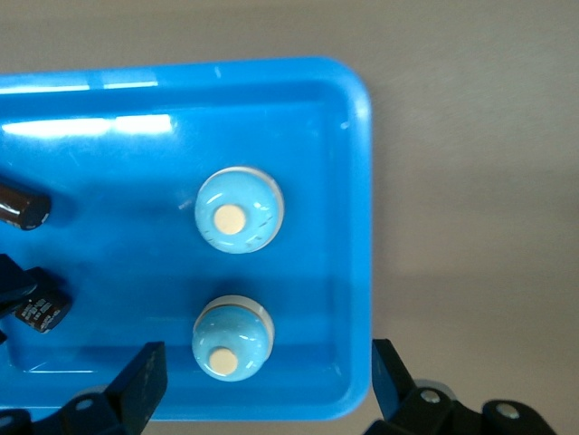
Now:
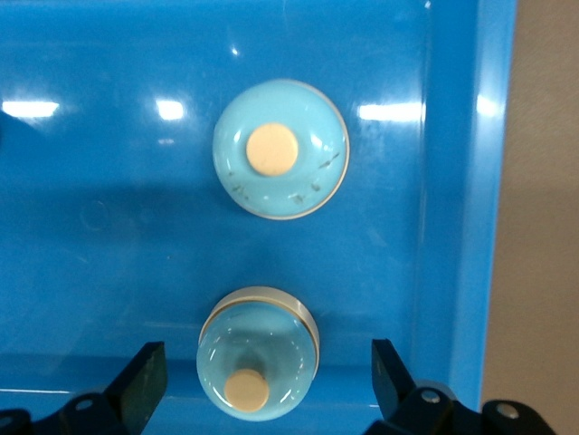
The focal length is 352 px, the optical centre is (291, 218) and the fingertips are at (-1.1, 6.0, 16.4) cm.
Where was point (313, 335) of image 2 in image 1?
[267, 325]
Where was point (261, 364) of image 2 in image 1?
[233, 345]
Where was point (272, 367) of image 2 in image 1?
[240, 347]
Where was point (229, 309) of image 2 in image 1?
[212, 311]
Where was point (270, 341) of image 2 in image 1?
[238, 331]
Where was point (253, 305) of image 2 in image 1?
[227, 308]
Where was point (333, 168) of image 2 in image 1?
[269, 225]
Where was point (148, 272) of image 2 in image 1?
[156, 287]
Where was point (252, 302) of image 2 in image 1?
[227, 306]
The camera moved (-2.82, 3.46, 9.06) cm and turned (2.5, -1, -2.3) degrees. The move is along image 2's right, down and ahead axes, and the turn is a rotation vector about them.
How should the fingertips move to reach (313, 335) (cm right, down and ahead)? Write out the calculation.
Same point in image 1: (267, 325)
Lens distortion: small
Corrected for the turn = (267, 325) rotated by (-2.5, 1, 2.3) degrees = (268, 341)
Parallax in x = 268 - 313 = -45 px
Pixels from centre = 268 - 291 = -23 px
Depth = (focal length * move right - pixels from centre * move ahead) / parallax = (352 * (-2.82) - (-23) * 9.06) / (-45) = (-992.64 - (-208.38)) / (-45) = -784.26 / (-45) = 17.4 cm
Right of the camera = (x - centre x) * depth / focal length = (313 - 291) * 17.4 / 352 = 1.1 cm
Down from the camera = (y - centre y) * depth / focal length = (335 - 218) * 17.4 / 352 = 5.8 cm
From the fingertips = (right, down, depth) - fingertips = (1.1, 5.8, 17.4) - (-1.1, 6.0, 16.4) = (2.2, -0.2, 1.0) cm
Between the fingers? maybe
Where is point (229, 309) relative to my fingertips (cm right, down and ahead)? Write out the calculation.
Same point in image 1: (212, 311)
Lens distortion: small
Corrected for the turn = (212, 311) rotated by (-2.5, 1, 2.3) degrees = (213, 324)
Parallax in x = 213 - 229 = -16 px
Pixels from centre = 213 - 291 = -78 px
Depth = (focal length * move right - pixels from centre * move ahead) / parallax = (352 * (-2.82) - (-78) * 9.06) / (-16) = (-992.64 - (-706.68)) / (-16) = -285.96 / (-16) = 17.9 cm
Right of the camera = (x - centre x) * depth / focal length = (229 - 291) * 17.9 / 352 = -3.2 cm
Down from the camera = (y - centre y) * depth / focal length = (309 - 218) * 17.9 / 352 = 4.6 cm
From the fingertips = (right, down, depth) - fingertips = (-3.2, 4.6, 17.9) - (-1.1, 6.0, 16.4) = (-2.1, -1.4, 1.5) cm
Between the fingers? no
